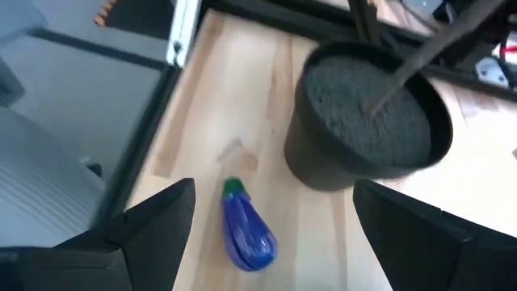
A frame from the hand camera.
The up/down move of the end effector in its own frame that lines it up with the purple toy eggplant at (x=246, y=230) is 7 cm down.
The gripper's remaining advance to be level with the dark plant pot at (x=367, y=130) is 8 cm.
Compared with the jaws, the purple toy eggplant at (x=246, y=230) is off to the left.
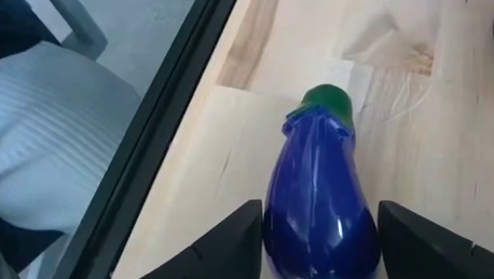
The gripper's remaining advance to be level with the black frame rail at (x=168, y=124) is 5 cm.
Compared with the jaws, the black frame rail at (x=168, y=124) is off to the left.
